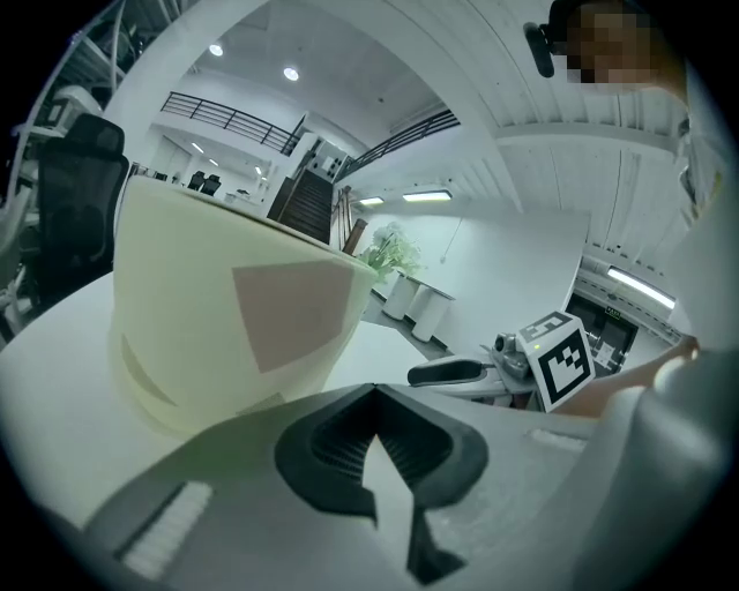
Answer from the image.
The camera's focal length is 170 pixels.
<question>quick check: the spot at 310,212 or the cream container near 221,313 closer to cam?</question>
<answer>the cream container near 221,313</answer>
<question>Estimate the depth separation of the spot at 450,234 relative to the spot at 508,272.</question>
<answer>about 78 cm</answer>
<question>Find the distance between the spot at 390,307 and the camera.</question>
<answer>about 291 cm</answer>
<question>I want the depth gap: how far behind the spot at 462,318 is the spot at 457,229?</question>
<answer>about 36 cm</answer>
<question>How much distance separates the camera from the spot at 357,343?</question>
<answer>about 42 cm</answer>
<question>How much distance lies between the spot at 390,307 and the cream container near 221,313, point to point?</question>
<answer>about 289 cm</answer>
<question>Measure the straight-line distance from the spot at 450,234 to the spot at 357,343.</question>
<answer>about 296 cm</answer>
<question>What's the length of the vector from the spot at 310,212 to the spot at 508,272?</question>
<answer>about 391 cm</answer>
